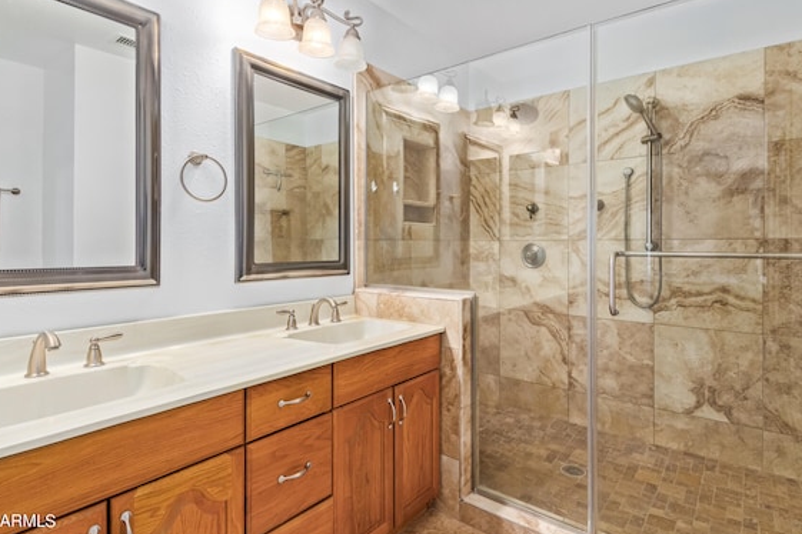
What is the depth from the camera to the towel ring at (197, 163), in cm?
165.2
